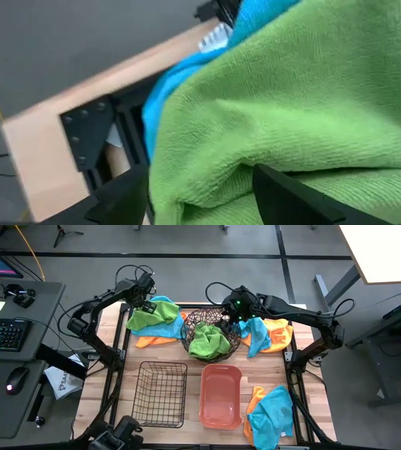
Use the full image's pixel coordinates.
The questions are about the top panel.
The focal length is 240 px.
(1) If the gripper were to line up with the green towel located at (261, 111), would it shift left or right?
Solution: right
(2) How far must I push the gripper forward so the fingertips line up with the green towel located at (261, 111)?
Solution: 0.034 meters
